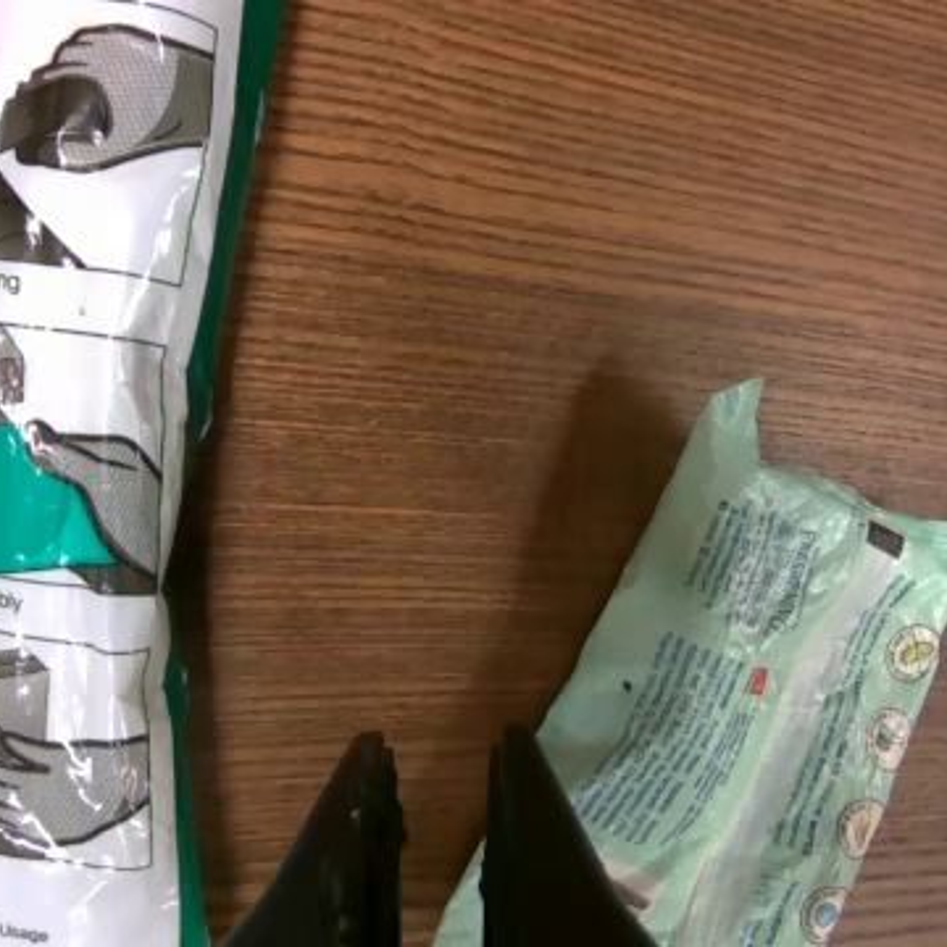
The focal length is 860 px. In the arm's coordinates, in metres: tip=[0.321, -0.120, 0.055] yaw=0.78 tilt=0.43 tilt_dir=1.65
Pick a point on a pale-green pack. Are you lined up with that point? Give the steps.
Pale-green pack: at (727, 724)
Where the gripper would land: (338, 609)
Gap right in the picture ≈ 0.067 m
Gap up in the picture ≈ -0.019 m
Picture right, in the arm's axes = (cos(yaw), sin(yaw)) = (cos(0.78), sin(0.78)) = (0.711, 0.703)
Picture up, in the arm's axes = (-sin(yaw), cos(yaw)) = (-0.703, 0.711)
Move = gap right × picture right + gap up × picture up = 0.067 × (0.711, 0.703) + (-0.019) × (-0.703, 0.711) = (0.061, 0.034) m
Goal = tip + move = (0.321, -0.120) + (0.061, 0.034) = (0.382, -0.086) m
Length of the move = √(0.061² + 0.034²) = 0.070 m
Lined up (within 0.02 m)? 0.070 ≥ 0.02, so no
